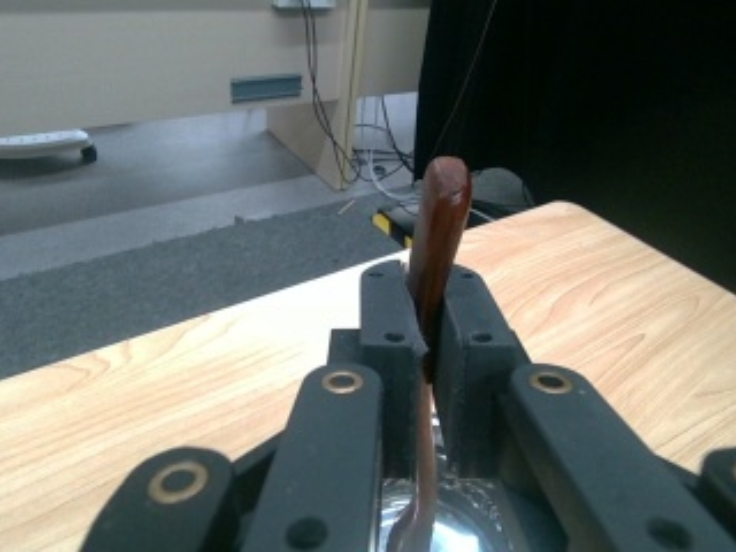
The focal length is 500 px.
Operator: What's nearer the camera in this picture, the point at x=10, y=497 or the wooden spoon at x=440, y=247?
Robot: The wooden spoon at x=440, y=247.
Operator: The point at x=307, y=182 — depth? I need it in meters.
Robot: 1.740 m.
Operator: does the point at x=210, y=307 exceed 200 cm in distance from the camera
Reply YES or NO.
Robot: NO.
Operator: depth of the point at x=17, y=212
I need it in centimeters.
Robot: 141.3 cm.
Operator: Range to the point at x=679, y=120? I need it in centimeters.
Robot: 113.6 cm.
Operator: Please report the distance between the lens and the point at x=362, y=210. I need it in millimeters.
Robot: 1647 mm.
